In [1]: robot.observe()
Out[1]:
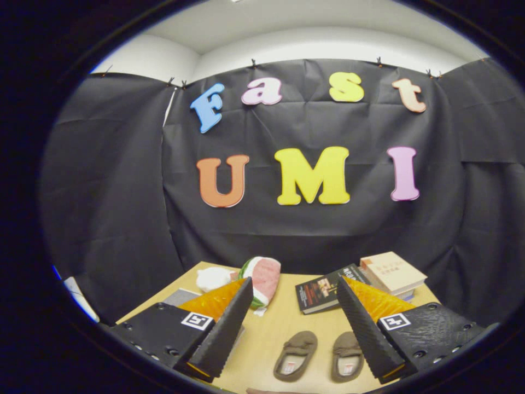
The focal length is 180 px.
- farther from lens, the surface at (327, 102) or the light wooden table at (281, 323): the surface at (327, 102)
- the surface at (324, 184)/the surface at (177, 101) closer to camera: the surface at (324, 184)
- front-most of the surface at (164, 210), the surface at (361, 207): the surface at (361, 207)
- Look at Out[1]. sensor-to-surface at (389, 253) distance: 55.1 centimetres
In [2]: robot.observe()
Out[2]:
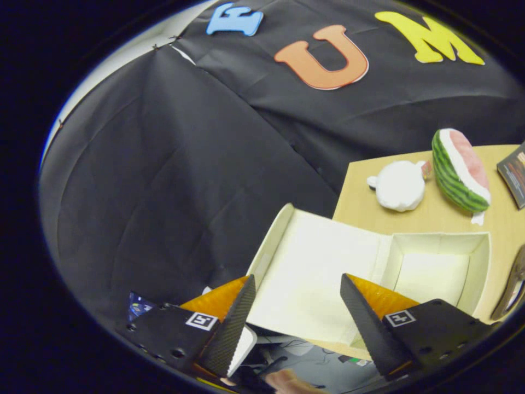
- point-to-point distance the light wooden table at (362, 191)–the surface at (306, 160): 42.5 centimetres
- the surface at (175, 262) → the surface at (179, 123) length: 70.8 centimetres
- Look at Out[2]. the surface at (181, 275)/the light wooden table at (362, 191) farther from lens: the surface at (181, 275)
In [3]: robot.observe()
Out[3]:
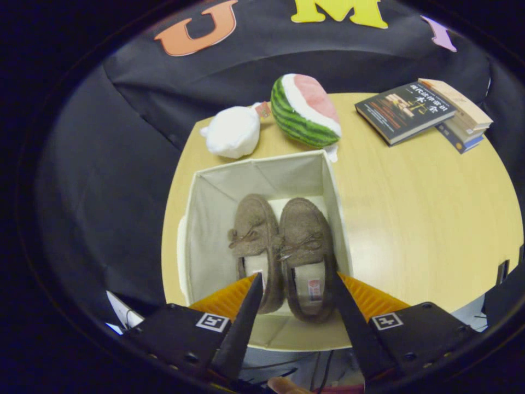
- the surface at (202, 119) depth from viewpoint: 71.7 centimetres
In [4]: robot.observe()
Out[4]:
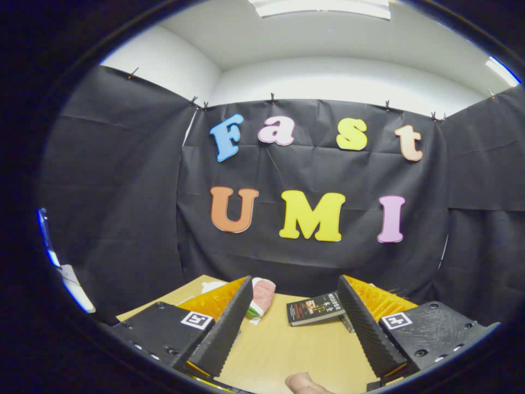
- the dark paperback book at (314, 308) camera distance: 57.3 centimetres
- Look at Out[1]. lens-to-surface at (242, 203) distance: 92.2 centimetres
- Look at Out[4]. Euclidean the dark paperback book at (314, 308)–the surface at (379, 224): 60.4 centimetres
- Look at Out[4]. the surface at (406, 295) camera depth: 63.0 centimetres
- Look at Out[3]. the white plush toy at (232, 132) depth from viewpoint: 38.8 centimetres
